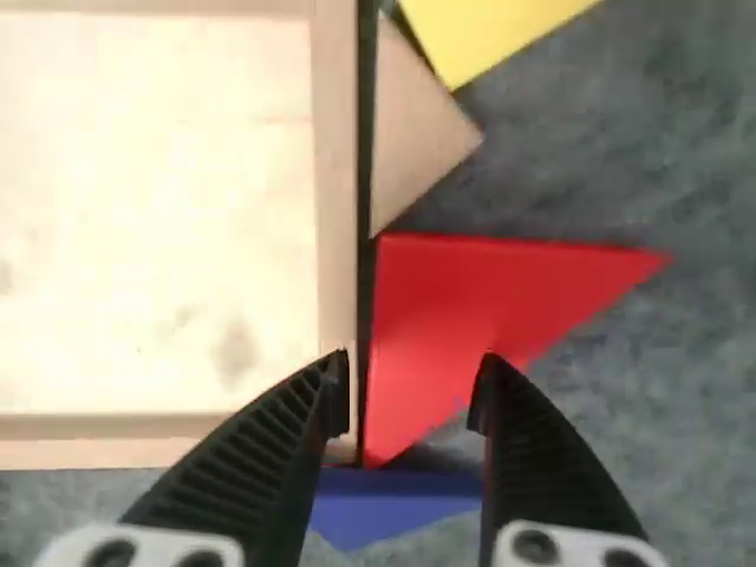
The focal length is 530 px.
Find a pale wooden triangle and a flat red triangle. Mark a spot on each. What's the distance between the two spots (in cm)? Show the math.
Pale wooden triangle: pixel (414, 135), depth ~ 12.0 cm
Flat red triangle: pixel (473, 312), depth ~ 13.3 cm
Gap across the image ~ 4.4 cm
Depth gap = 13.3 - 12.0 = 1.3 cm
Straight-line distance = sqrt(gap across the image**2 + depth gap**2) = sqrt(4.4**2 + 1.3**2) = 4.6 cm
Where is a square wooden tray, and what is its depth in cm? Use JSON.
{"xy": [337, 177], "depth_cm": 12.4}
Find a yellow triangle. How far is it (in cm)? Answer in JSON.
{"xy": [484, 36], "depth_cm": 11.3}
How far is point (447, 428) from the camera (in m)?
0.157
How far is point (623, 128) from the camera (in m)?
0.130
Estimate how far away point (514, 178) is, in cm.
13.5
